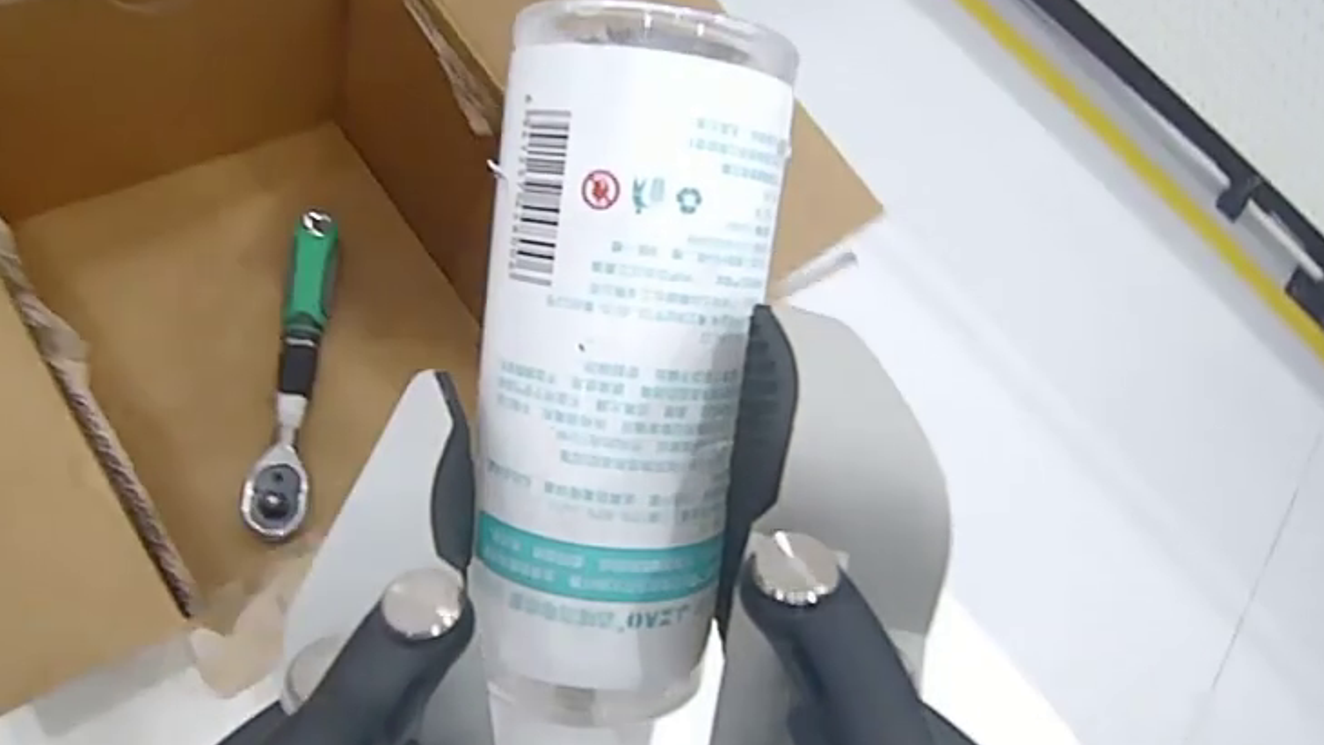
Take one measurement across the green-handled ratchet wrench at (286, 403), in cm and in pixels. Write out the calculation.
True size ≈ 18.7 cm
Edges: (269, 540), (310, 212)
Apparent size = sqrt((310 - 269)^2 + (540 - 212)^2) = 331 px
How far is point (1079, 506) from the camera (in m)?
1.532
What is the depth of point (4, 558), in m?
0.270
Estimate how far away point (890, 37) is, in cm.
203.7
